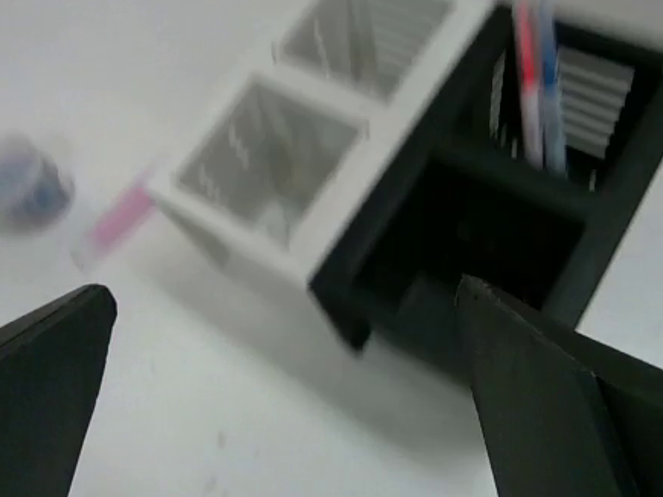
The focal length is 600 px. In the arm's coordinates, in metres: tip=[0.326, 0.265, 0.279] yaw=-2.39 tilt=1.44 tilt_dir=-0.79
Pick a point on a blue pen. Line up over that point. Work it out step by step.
Blue pen: pixel (550, 109)
Spot straight below the gripper: (386, 465)
Gap right in the image ≈ 0.109 m
Gap up in the image ≈ 0.149 m
Image right, in the arm's axes = (cos(yaw), sin(yaw)) = (cos(-2.39), sin(-2.39)) = (-0.731, -0.683)
Image up, in the arm's axes = (-sin(yaw), cos(yaw)) = (0.683, -0.731)
Move = gap right × image right + gap up × image up = 0.109 × (-0.731, -0.683) + 0.149 × (0.683, -0.731) = (0.022, -0.183) m
Target = tip + move = (0.326, 0.265) + (0.022, -0.183) = (0.348, 0.082) m
Distance to move = √(0.022² + (-0.183)²) = 0.184 m
Lined up already (within 0.02 m)? 0.184 ≥ 0.02, so no
